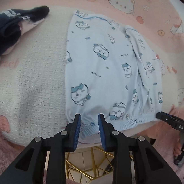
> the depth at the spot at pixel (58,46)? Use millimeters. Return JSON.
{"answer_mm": 165}
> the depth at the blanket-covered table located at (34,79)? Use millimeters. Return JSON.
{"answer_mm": 135}
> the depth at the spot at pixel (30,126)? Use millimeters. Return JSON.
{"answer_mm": 116}
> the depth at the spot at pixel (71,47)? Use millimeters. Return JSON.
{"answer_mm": 170}
